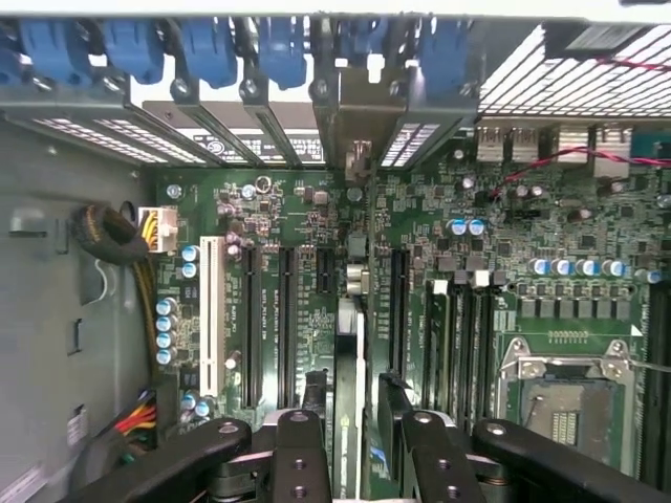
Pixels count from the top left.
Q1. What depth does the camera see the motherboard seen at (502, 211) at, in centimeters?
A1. 22.4 centimeters

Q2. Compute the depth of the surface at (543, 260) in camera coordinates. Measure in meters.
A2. 0.219 meters

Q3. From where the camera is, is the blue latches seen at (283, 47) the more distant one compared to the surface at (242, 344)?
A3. no

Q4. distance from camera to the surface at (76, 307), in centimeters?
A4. 17.4 centimeters

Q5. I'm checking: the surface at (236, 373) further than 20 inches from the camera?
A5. no

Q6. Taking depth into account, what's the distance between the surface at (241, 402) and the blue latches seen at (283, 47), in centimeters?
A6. 19.0 centimeters

